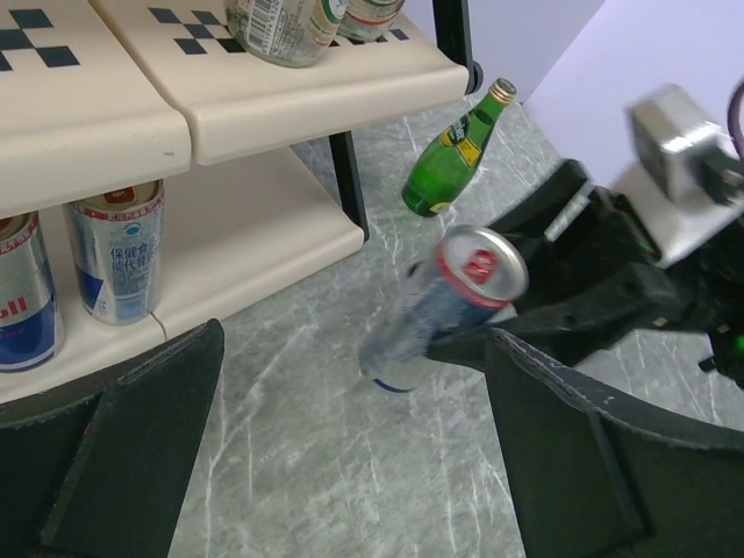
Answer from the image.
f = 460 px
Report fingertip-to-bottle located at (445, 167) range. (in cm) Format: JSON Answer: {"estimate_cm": 42.5}
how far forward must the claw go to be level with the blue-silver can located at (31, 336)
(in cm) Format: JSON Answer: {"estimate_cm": 6.4}
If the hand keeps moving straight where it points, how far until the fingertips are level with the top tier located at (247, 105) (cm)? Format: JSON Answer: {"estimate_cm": 12.2}
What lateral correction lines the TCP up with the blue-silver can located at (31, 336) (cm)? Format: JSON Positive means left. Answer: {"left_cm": 20.0}
